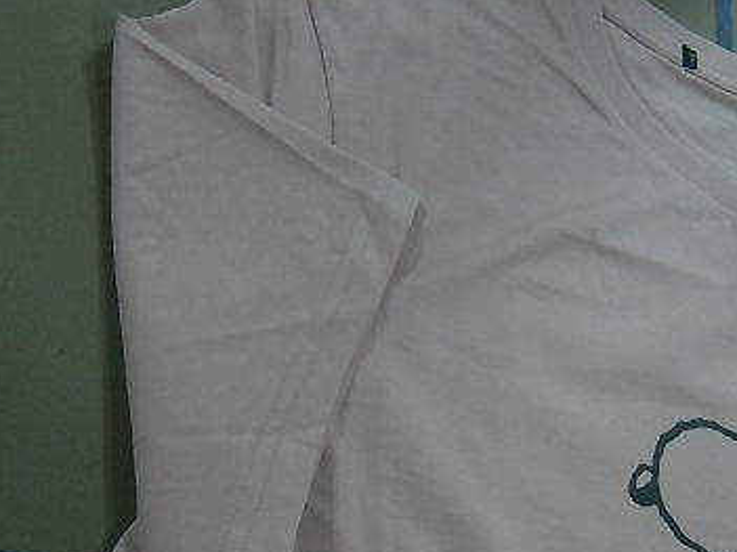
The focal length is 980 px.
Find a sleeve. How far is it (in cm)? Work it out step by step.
Position in the image: (261, 236)
Edges: (120, 304), (386, 286)
Apparent size = √((386 - 120)² + (304 - 286)²) = 267 px
Actual size ≈ 9.1 cm
Distance = focal length · actual size / apparent size = 980 · 9.1 / 267 = 33.4 cm
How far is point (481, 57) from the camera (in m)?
0.394
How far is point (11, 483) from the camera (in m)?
0.275
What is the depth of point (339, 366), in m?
0.325
